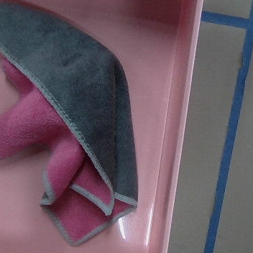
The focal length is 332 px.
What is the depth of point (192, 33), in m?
0.244
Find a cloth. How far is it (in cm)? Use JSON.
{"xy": [67, 83], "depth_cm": 30.1}
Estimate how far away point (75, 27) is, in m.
0.332
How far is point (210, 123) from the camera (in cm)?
35.2
